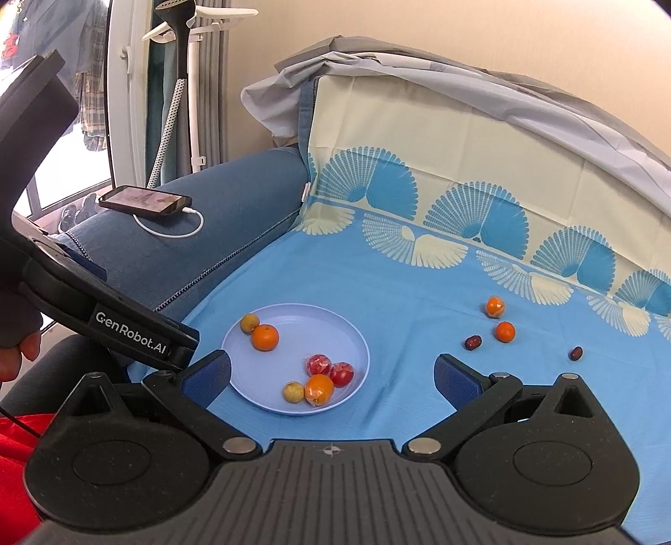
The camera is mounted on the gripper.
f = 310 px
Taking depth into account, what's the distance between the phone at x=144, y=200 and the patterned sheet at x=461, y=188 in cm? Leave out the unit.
67
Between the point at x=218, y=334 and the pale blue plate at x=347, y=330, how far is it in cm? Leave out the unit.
19
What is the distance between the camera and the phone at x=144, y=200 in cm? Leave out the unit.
42
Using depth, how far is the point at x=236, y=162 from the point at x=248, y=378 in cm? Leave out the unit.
51
